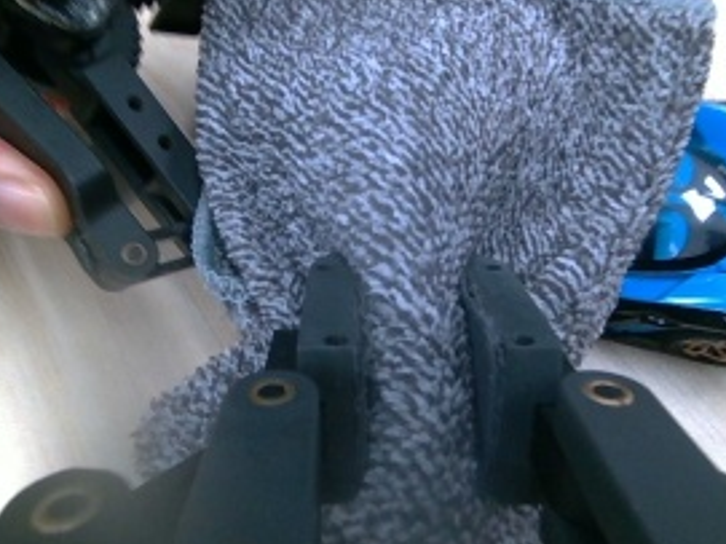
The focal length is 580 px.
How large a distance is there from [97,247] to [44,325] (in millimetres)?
79

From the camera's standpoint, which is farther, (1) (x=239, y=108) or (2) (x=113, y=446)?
(2) (x=113, y=446)

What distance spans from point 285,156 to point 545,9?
65mm

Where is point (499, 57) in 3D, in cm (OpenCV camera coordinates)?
(2.8, -4.3, 11.7)

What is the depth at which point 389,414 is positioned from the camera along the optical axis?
0.09m

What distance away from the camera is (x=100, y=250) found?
0.373ft

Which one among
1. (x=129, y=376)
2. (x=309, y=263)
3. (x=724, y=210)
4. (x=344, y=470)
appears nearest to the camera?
(x=344, y=470)

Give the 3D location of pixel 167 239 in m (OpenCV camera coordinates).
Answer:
(-0.037, -0.006, 0.110)

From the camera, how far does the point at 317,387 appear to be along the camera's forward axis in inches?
2.78

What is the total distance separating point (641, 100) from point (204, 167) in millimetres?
89

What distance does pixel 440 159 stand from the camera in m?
0.11

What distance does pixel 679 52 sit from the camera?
12.2cm

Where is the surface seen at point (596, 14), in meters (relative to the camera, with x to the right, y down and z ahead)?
(0.049, -0.054, 0.122)

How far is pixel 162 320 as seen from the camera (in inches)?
6.79

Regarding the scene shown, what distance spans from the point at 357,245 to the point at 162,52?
0.519ft

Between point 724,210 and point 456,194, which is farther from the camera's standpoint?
point 724,210

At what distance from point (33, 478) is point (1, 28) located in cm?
11.6

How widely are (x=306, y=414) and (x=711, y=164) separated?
13.2 centimetres

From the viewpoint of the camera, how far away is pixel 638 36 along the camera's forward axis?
12.2 centimetres

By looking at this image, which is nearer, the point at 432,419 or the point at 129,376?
the point at 432,419

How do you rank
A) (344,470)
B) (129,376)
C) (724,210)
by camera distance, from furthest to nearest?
(129,376), (724,210), (344,470)

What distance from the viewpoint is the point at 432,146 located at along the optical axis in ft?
0.35

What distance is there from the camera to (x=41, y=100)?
10.7 centimetres
